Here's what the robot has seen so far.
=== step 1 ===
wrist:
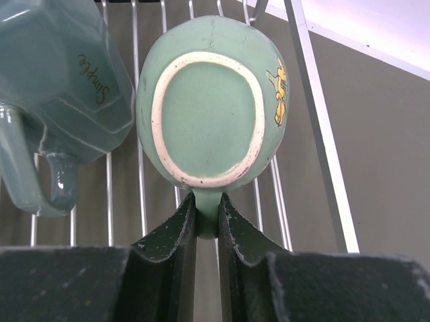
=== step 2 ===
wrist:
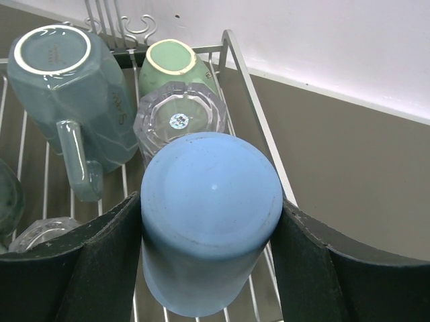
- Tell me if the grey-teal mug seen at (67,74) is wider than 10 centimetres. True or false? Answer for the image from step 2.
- false
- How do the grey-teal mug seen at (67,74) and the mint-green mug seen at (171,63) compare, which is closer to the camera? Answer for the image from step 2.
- the grey-teal mug
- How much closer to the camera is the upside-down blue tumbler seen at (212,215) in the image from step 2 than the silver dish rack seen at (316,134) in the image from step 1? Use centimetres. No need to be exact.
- 5 centimetres
